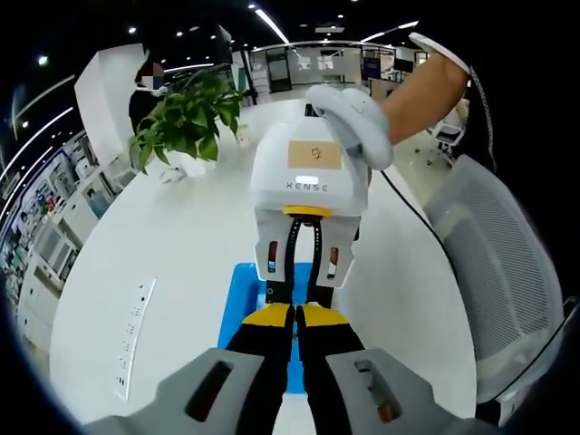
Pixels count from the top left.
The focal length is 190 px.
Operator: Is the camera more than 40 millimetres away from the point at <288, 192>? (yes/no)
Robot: Yes
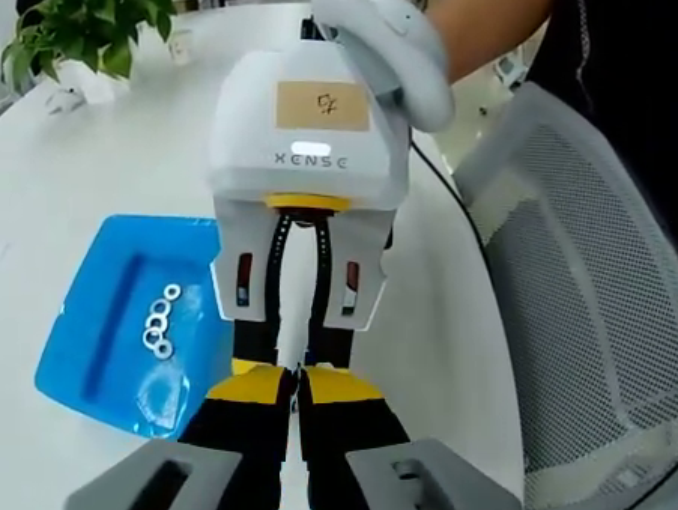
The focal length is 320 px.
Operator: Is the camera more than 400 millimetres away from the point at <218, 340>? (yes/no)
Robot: No
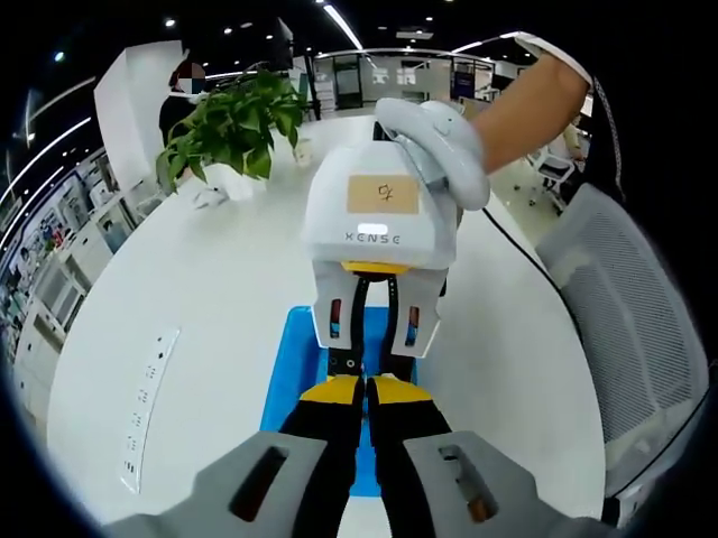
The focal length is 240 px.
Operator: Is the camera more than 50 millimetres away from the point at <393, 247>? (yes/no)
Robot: Yes
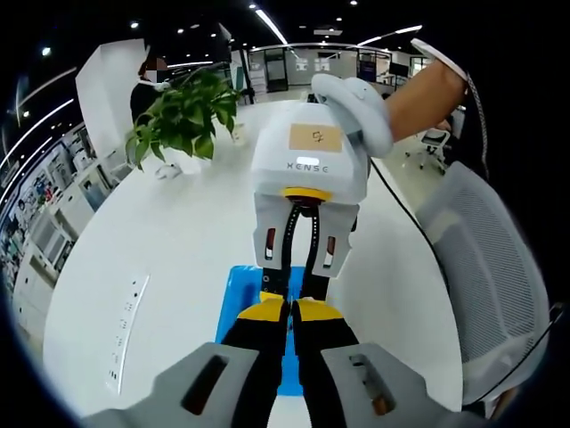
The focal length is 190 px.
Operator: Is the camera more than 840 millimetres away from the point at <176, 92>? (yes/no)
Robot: No
